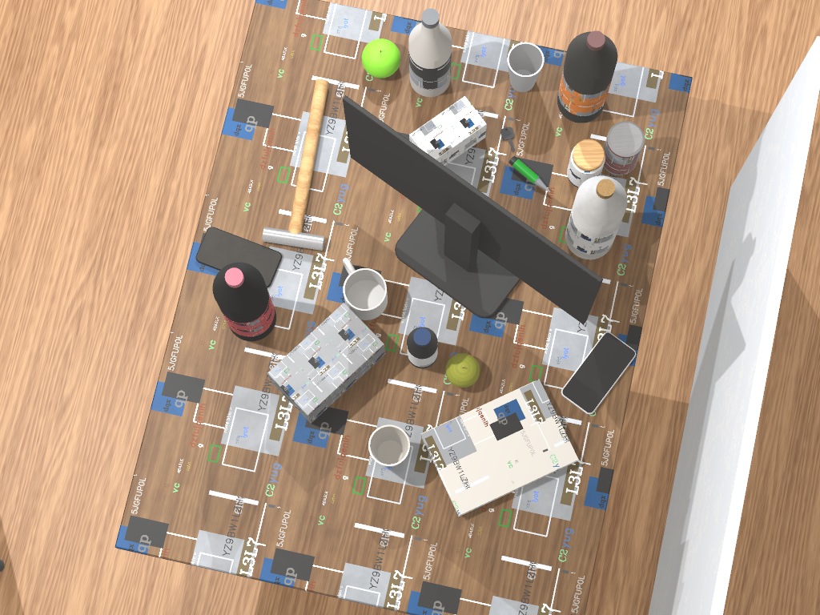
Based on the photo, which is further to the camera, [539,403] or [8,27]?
[8,27]

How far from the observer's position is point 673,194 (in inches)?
155.97

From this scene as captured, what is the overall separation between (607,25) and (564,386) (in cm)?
113.7

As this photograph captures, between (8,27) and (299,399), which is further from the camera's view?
(8,27)

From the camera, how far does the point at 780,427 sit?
3847mm

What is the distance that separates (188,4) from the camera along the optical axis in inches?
160.19

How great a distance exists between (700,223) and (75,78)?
1.41 meters

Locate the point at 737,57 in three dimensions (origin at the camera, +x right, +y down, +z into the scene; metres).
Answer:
(0.727, -0.555, 4.029)

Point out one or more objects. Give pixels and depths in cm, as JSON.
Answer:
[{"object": "key", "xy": [508, 135], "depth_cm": 333.5}, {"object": "can", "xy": [623, 147], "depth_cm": 320.3}]

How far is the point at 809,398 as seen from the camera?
3.86 metres

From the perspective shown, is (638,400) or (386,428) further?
(638,400)

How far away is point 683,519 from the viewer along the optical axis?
11.505 feet

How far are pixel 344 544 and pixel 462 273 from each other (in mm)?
527

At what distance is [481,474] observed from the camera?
10.432 feet

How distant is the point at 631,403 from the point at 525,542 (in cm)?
76.5

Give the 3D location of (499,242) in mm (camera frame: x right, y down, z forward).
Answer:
(150, -110, 3056)

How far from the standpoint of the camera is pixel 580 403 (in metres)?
3.22

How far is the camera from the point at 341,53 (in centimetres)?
337.6
